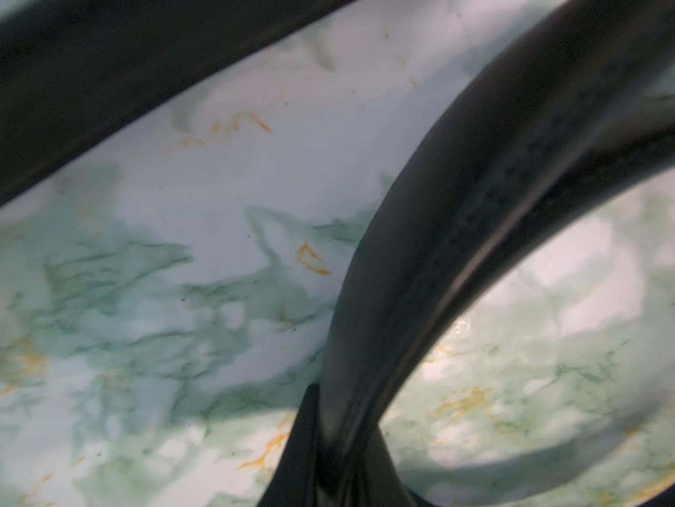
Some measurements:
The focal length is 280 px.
I'd like to know the distance between the spot at [36, 323] and the spot at [637, 264]. Answer in cm.
19.6
What depth does the camera see the spot at [36, 323] at in cm?
7.6
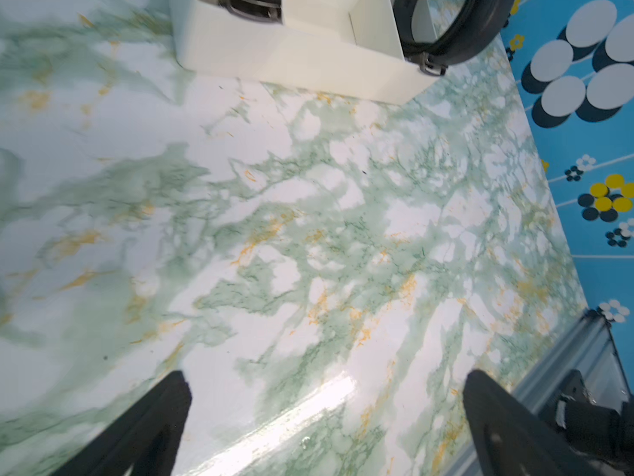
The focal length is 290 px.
I'd like to know the distance between the spot at [116, 115] and the spot at [512, 246]. Answer in cm.
57.2
What depth does the camera see the spot at [297, 445] at in cm?
24.3
